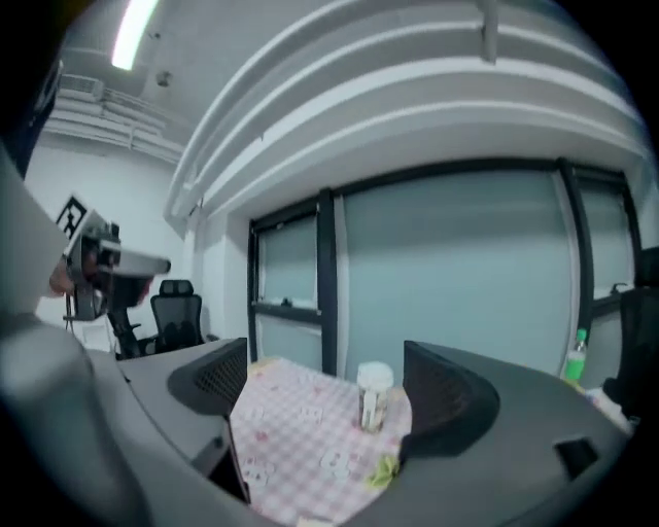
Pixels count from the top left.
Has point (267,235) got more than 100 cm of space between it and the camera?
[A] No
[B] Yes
B
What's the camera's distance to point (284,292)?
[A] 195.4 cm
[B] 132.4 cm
B
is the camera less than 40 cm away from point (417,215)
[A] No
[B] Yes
A
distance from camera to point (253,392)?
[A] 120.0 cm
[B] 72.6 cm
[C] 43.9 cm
C
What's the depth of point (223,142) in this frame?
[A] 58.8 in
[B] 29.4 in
B
